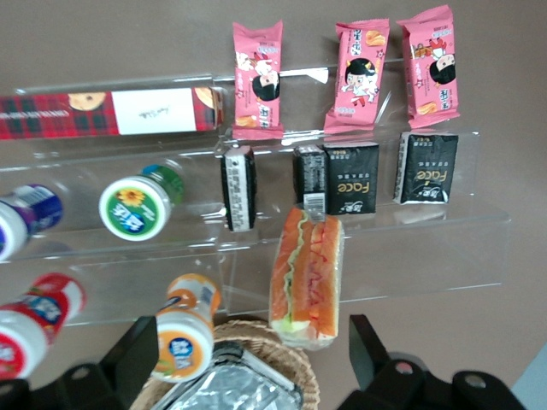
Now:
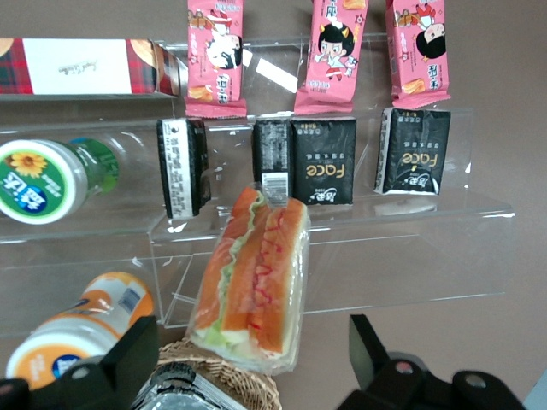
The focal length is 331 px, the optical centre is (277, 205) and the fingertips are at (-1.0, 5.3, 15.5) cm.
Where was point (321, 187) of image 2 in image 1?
[350, 201]
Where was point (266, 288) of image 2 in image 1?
[319, 290]
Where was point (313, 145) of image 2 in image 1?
[343, 168]
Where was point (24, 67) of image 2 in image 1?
[113, 115]
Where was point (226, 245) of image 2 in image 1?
[284, 256]
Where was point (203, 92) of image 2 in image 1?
[248, 121]
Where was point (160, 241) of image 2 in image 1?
[224, 249]
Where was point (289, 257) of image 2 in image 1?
[332, 265]
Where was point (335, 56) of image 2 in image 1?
[359, 86]
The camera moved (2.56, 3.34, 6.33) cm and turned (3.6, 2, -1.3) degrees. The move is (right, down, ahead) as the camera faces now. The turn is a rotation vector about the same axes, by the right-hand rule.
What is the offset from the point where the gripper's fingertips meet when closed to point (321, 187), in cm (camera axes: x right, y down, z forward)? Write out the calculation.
Same point in image 1: (350, 201)
Lens distortion: small
Corrected for the turn = (350, 201) rotated by (-3.6, -2, 1.3) degrees = (338, 223)
Shift in y = 223 − 187 = 36 px
Pixels from centre = 223 − 205 = 18 px
Depth = (focal length × move down − pixels from centre × move ahead) ÷ shift = (331 × 3.34 − 18 × 6.33) ÷ 36 = (1105.54 − 113.94) ÷ 36 = 991.6 ÷ 36 = 27.5 cm
Right of the camera = (x − centre x) × depth ÷ focal length = (321 − 277) × 27.5 ÷ 331 = 3.7 cm
Down from the camera = (y − centre y) × depth ÷ focal length = (187 − 205) × 27.5 ÷ 331 = -1.5 cm
Offset = (right, down, depth) − fingertips = (3.7, -1.5, 27.5) − (-1.0, 5.3, 15.5) = (4.7, -6.8, 12.0) cm
Between the fingers? no
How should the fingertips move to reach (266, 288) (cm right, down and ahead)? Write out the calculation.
Same point in image 1: (319, 290)
Lens distortion: small
Corrected for the turn = (319, 290) rotated by (-3.6, -2, 1.3) degrees = (306, 313)
Shift in x = 306 − 266 = 40 px
Pixels from centre = 306 − 277 = 29 px
Depth = (focal length × move right − pixels from centre × move ahead) ÷ shift = (331 × 2.56 − 29 × 6.33) ÷ 40 = (847.36 − 183.57) ÷ 40 = 663.79 ÷ 40 = 16.6 cm
Right of the camera = (x − centre x) × depth ÷ focal length = (266 − 277) × 16.6 ÷ 331 = -0.6 cm
Down from the camera = (y − centre y) × depth ÷ focal length = (288 − 205) × 16.6 ÷ 331 = 4.2 cm
Offset = (right, down, depth) − fingertips = (-0.6, 4.2, 16.6) − (-1.0, 5.3, 15.5) = (0.4, -1.1, 1.1) cm
Between the fingers? maybe
